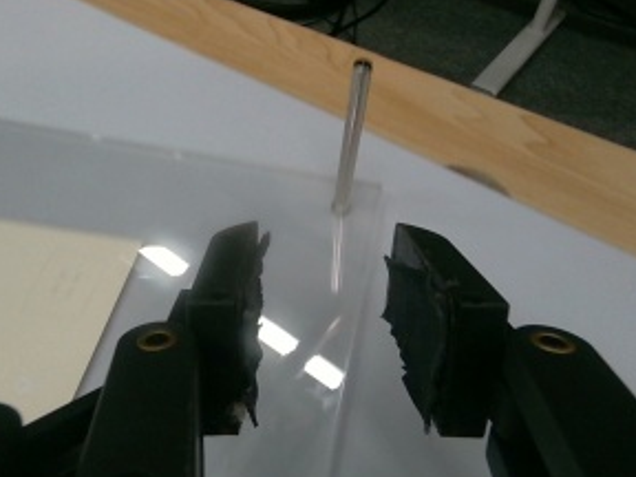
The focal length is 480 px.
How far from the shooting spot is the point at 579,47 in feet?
4.762

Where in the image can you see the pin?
[352,133]

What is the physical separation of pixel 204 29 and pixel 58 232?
193 millimetres

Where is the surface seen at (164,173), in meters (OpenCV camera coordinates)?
(-0.070, -0.029, 0.212)

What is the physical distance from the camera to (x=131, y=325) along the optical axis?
166mm

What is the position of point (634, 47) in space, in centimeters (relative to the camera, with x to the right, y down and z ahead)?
(90.8, -55.0, 146.3)

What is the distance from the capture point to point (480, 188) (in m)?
0.213

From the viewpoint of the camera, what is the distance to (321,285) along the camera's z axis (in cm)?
18.0

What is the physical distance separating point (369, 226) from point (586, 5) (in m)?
1.775

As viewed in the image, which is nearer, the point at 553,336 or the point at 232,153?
the point at 553,336

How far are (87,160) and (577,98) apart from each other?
1389 millimetres

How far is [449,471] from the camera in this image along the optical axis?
0.475 ft

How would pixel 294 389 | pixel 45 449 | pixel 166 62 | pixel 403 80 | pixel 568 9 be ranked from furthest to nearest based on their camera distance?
pixel 568 9 → pixel 403 80 → pixel 166 62 → pixel 294 389 → pixel 45 449

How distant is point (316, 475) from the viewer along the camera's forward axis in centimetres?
14.1

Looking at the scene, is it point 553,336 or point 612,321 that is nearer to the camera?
point 553,336

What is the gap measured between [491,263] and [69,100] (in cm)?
21.8

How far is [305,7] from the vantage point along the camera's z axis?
1.495m

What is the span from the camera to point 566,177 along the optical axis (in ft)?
0.813
